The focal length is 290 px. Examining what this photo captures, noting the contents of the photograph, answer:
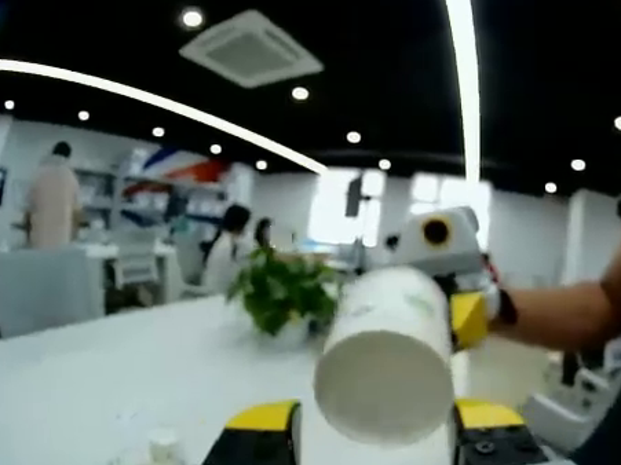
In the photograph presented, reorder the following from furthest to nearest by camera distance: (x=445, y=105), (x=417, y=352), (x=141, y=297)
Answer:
(x=445, y=105) → (x=141, y=297) → (x=417, y=352)

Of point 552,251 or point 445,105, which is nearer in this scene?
point 445,105

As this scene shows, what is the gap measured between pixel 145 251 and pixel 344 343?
3122mm

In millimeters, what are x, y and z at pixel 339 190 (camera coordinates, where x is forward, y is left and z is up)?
(6268, -604, 907)

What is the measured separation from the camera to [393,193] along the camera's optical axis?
5.862m

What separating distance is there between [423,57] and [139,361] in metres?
3.092

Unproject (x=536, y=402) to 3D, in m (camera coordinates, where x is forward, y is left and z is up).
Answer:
(0.751, -0.874, -0.654)

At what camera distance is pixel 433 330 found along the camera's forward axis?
9.7cm

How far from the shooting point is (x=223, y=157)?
648.9 centimetres

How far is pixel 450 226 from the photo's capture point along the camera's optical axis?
238 millimetres

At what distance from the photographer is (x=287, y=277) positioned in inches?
33.30

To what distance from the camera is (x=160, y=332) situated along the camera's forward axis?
0.875 meters

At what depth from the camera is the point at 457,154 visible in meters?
4.652

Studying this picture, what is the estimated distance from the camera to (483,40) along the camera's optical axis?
71.30 inches

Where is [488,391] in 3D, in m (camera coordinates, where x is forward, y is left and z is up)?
(1.893, -1.489, -1.340)

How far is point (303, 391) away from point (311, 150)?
5700 millimetres

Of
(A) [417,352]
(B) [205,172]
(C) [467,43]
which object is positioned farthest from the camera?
(B) [205,172]

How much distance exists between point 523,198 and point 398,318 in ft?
19.889

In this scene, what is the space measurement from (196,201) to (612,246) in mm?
7872

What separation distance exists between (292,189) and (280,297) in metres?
6.136

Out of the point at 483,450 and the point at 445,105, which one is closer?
the point at 483,450

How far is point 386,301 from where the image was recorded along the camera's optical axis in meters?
0.116

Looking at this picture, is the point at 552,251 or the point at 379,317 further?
the point at 552,251
